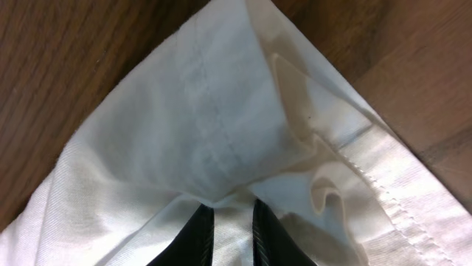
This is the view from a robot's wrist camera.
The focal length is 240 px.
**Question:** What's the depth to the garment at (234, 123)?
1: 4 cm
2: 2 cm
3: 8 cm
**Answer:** 3

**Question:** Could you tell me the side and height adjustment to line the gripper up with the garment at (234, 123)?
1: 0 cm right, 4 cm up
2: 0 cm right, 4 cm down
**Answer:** 1

